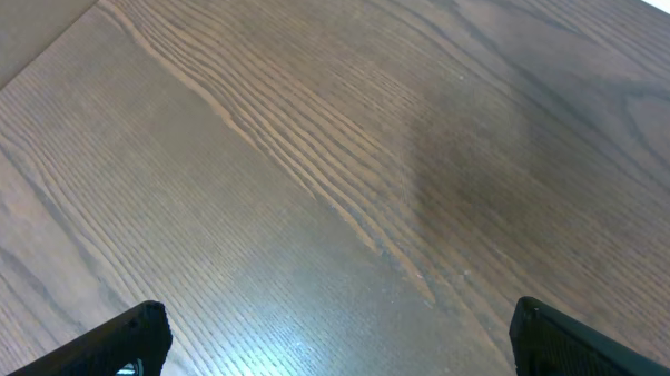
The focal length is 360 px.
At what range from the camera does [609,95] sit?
32.7 cm

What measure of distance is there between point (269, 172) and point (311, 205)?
52 mm

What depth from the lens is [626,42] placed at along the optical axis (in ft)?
1.109

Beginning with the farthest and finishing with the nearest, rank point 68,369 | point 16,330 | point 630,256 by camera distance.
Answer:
point 16,330 → point 630,256 → point 68,369

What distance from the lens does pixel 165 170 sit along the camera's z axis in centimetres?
36.2

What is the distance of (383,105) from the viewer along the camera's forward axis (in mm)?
352

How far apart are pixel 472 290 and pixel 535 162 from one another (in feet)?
0.415

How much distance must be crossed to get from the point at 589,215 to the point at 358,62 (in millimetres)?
250

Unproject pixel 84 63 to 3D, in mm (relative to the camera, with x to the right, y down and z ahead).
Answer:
(-291, -144, 412)

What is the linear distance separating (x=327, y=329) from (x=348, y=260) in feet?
0.198

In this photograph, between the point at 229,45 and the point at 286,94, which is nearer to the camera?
the point at 286,94

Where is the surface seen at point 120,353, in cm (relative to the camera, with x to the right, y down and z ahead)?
(-4.9, 3.8, 8.1)

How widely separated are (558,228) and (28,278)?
49.6 centimetres

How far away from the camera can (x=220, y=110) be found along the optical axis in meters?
0.373

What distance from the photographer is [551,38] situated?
34.8 cm

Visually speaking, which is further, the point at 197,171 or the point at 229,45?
the point at 229,45

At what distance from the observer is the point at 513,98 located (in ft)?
1.107

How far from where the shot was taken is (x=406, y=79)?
0.356 meters

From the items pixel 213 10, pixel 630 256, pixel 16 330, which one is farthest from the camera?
pixel 213 10

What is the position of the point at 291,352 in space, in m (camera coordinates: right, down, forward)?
(-0.037, 0.138, 0.302)

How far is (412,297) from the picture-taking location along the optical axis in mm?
302

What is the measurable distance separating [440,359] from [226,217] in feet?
0.732

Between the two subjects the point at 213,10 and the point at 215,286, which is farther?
the point at 213,10
